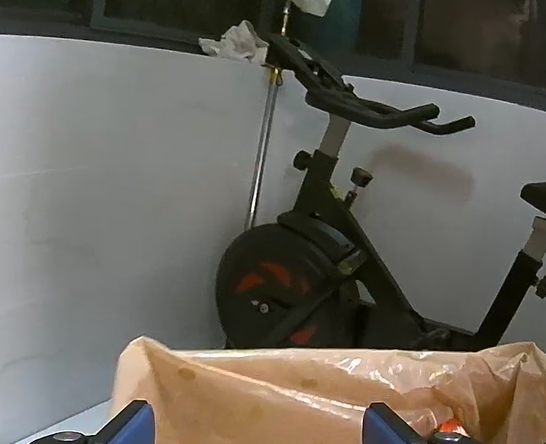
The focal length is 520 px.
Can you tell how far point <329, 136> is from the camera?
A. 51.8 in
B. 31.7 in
A
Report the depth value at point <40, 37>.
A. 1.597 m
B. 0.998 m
B
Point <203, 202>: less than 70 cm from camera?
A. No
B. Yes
A
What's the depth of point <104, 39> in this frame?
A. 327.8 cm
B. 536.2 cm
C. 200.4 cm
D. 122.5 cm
D
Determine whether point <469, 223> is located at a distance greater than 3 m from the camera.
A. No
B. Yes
A
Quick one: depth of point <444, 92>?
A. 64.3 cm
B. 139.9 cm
B
